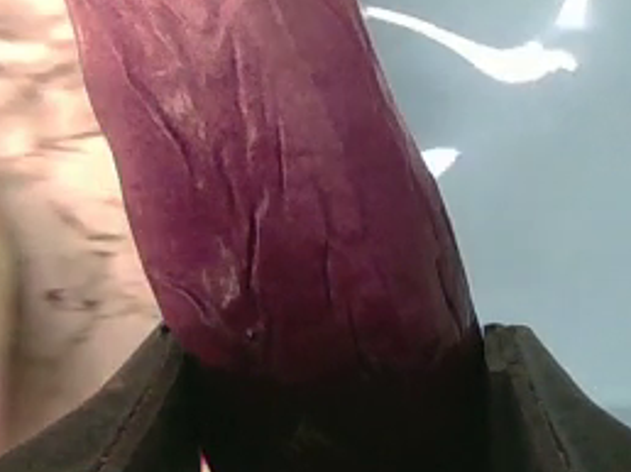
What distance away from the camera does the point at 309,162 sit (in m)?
0.11

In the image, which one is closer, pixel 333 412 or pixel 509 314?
pixel 333 412

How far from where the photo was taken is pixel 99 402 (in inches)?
4.33

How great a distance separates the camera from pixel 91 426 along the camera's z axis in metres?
0.10

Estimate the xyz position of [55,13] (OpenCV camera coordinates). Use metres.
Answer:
(-0.101, -0.087, 0.382)

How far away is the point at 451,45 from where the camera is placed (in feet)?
1.05

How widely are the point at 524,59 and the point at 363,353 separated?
21.5 centimetres

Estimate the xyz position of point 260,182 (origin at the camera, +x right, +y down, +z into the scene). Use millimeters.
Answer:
(-6, -6, 112)

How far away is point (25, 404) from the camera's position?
419mm

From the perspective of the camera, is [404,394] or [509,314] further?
[509,314]

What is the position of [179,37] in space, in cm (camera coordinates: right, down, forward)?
(-1.5, -2.2, 10.8)

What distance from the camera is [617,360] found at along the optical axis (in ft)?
1.04

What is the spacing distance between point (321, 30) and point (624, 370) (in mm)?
240

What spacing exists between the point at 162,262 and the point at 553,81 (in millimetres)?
219

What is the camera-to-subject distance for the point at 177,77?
0.359 feet

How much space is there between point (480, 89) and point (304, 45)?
0.22m

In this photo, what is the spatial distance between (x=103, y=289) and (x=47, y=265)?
2.7 cm

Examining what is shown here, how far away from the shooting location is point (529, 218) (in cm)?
32.0

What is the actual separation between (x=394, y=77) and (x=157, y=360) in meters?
0.23

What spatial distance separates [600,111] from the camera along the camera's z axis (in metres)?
0.30
